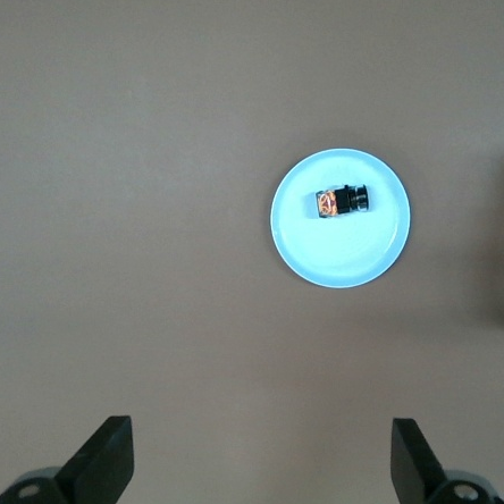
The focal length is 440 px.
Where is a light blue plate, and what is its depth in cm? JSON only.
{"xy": [343, 251], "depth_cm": 61.0}
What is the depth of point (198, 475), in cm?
68.3
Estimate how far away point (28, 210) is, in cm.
62.3
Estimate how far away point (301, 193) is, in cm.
59.8
